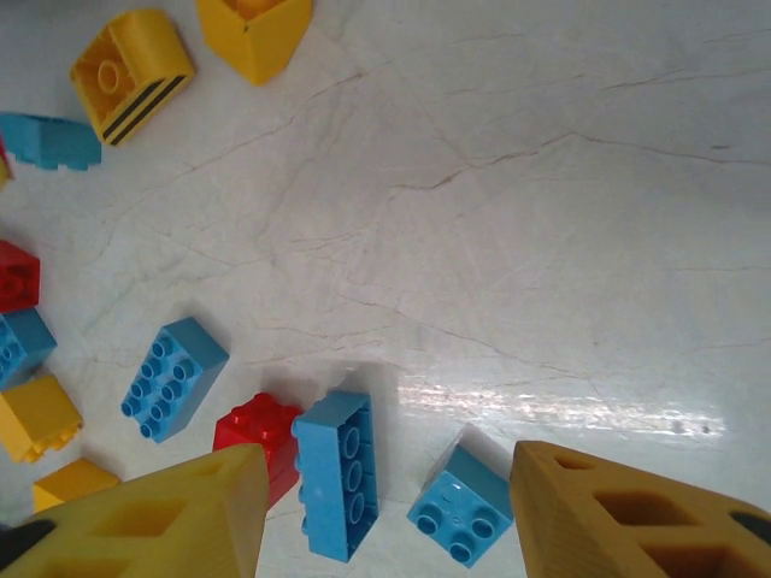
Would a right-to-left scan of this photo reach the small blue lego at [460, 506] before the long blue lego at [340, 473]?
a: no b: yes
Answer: b: yes
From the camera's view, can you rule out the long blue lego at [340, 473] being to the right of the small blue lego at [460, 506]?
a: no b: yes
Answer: b: yes
